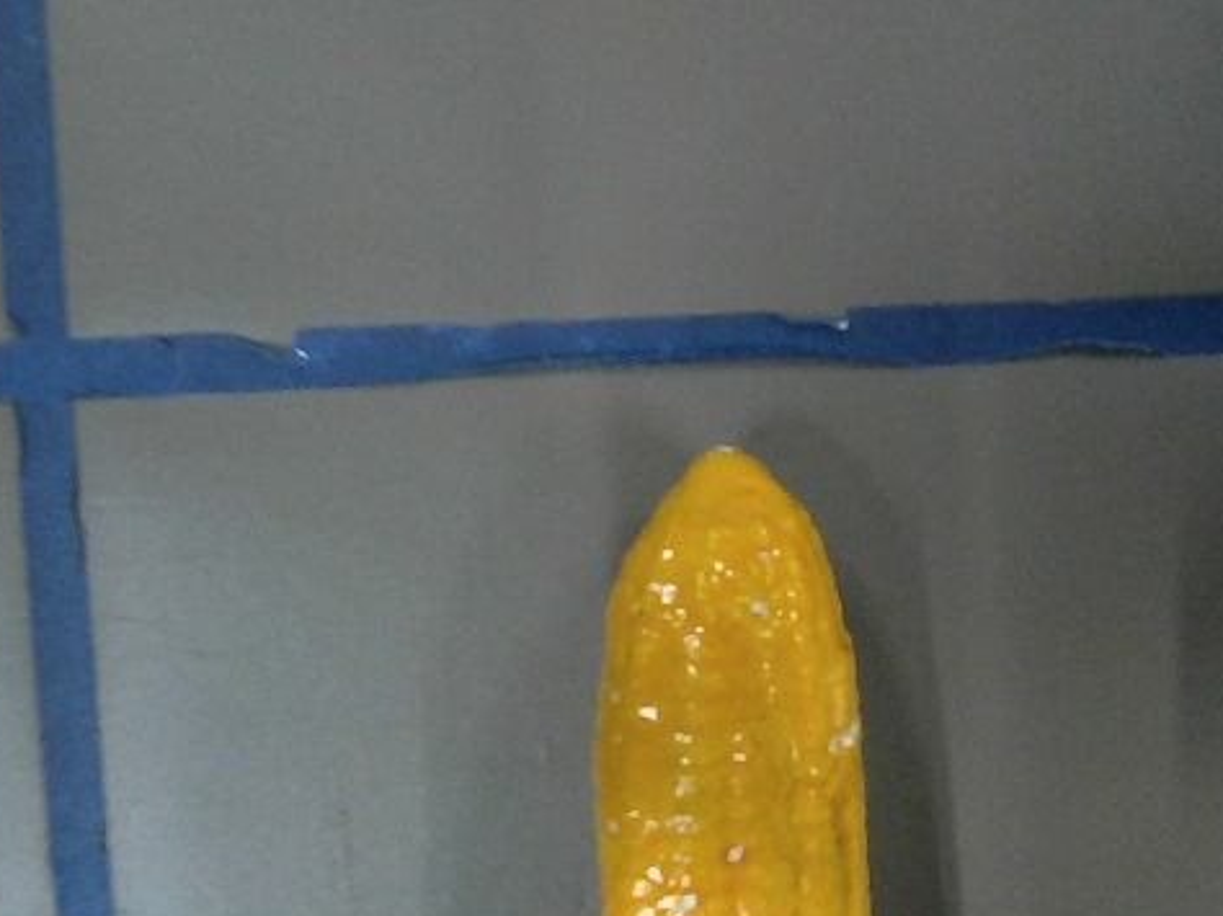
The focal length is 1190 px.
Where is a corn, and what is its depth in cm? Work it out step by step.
Location: (734, 839)
Endpoints: (600, 825), (863, 820)
Apparent size = sqrt((863 - 600)^2 + (825 - 820)^2) = 263 px
Real size: about 3.8 cm
Distance from the camera = focal length * real size / apparent size = 1190 * 3.8 / 263 = 17.2 cm
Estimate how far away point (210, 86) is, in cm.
18.7
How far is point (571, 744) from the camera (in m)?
0.20
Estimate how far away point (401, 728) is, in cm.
19.9
